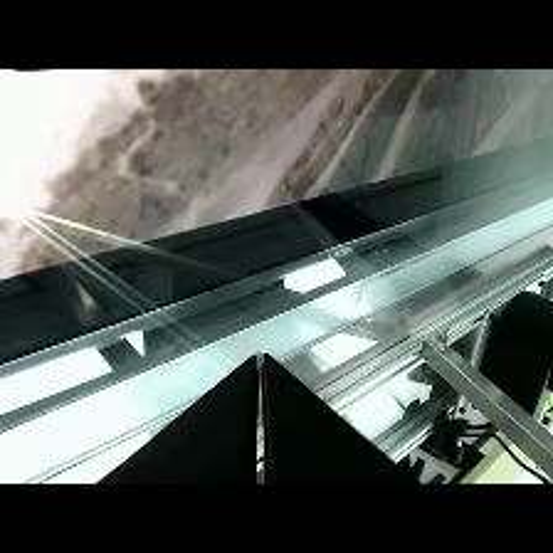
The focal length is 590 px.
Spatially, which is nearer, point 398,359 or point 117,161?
point 117,161

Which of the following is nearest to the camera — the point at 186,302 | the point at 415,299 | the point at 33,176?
the point at 33,176

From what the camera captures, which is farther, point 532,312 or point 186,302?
point 532,312

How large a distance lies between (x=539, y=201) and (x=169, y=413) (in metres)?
0.497

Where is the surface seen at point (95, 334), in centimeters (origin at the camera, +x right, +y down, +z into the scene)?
(-8.2, 2.4, 29.8)

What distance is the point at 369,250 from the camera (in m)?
0.445

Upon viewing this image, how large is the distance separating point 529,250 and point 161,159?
56.3cm

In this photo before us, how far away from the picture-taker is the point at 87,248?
27.4cm

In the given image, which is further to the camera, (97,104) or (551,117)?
(551,117)

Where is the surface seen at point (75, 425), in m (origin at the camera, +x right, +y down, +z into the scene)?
(-0.095, 0.073, 0.309)

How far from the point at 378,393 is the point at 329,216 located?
22.0 cm

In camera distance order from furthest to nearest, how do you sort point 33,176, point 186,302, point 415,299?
1. point 415,299
2. point 186,302
3. point 33,176

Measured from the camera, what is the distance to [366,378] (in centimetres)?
51.1

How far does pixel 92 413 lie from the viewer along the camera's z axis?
1.037 ft

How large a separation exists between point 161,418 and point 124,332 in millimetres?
73

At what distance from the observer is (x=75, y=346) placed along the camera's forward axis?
0.961 ft

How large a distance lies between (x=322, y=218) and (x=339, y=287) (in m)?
0.065

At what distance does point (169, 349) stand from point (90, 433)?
0.062 metres

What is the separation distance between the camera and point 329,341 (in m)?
0.455

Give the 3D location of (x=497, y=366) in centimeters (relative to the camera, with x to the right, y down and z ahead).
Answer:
(26.6, 8.9, 65.7)

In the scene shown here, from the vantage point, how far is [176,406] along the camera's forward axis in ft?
1.186

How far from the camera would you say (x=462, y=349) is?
2.035ft

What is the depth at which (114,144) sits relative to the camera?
0.259 metres
